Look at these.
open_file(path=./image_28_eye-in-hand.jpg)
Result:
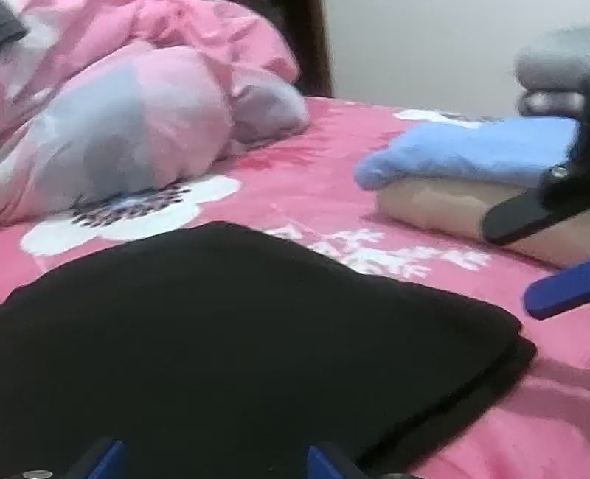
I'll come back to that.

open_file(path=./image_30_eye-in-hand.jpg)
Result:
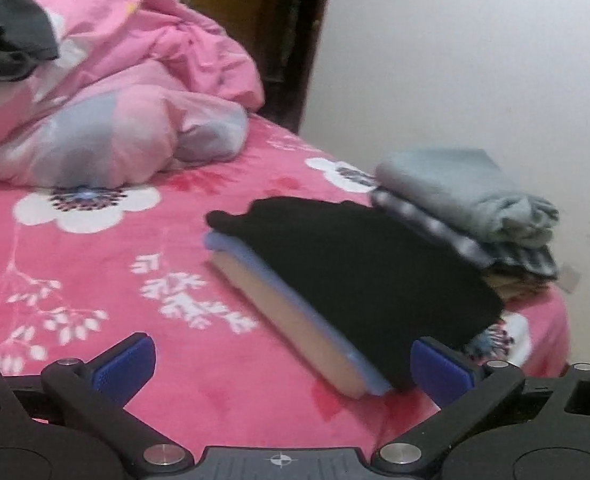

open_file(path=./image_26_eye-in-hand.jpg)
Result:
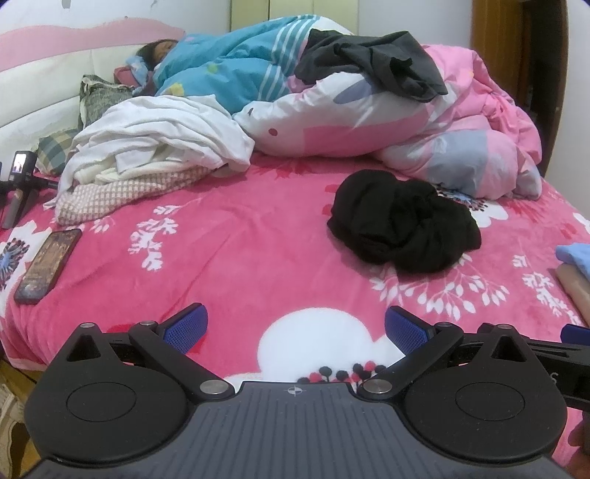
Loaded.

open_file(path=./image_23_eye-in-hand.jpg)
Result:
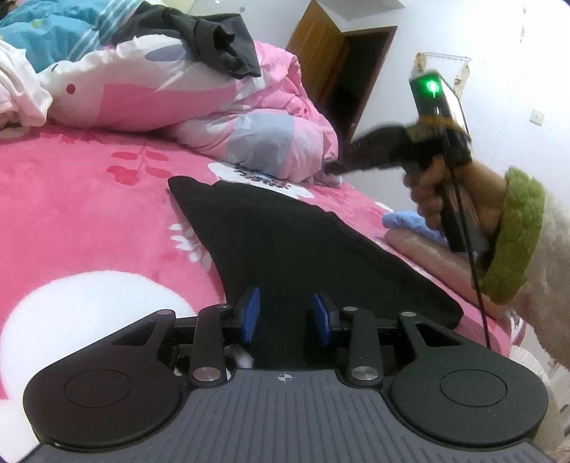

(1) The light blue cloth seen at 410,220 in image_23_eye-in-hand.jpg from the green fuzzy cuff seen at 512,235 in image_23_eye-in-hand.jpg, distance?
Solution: about 8.3 in
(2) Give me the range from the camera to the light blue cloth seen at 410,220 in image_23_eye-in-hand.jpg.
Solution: about 15.3 in
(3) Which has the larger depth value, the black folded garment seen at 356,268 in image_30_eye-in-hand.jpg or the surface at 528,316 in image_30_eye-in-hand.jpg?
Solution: the surface at 528,316 in image_30_eye-in-hand.jpg
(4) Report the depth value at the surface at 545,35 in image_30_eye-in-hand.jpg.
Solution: about 40.4 in
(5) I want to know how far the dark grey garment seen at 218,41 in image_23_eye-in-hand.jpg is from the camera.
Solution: about 16.1 in
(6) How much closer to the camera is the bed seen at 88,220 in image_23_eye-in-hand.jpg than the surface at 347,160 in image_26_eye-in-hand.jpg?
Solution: 18.3 in
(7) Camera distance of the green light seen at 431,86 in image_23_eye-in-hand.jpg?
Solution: about 7.5 in
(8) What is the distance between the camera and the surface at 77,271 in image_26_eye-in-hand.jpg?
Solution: about 11.0 in
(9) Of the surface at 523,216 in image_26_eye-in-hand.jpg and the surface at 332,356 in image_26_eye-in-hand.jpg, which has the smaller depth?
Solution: the surface at 332,356 in image_26_eye-in-hand.jpg
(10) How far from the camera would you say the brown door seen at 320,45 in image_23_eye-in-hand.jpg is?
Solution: about 82.3 in
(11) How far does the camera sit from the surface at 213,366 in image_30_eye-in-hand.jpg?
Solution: about 13.1 in
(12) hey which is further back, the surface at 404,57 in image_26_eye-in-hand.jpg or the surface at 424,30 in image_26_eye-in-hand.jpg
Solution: the surface at 424,30 in image_26_eye-in-hand.jpg
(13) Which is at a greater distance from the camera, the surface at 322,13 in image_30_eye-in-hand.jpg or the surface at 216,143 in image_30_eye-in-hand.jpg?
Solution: the surface at 322,13 in image_30_eye-in-hand.jpg
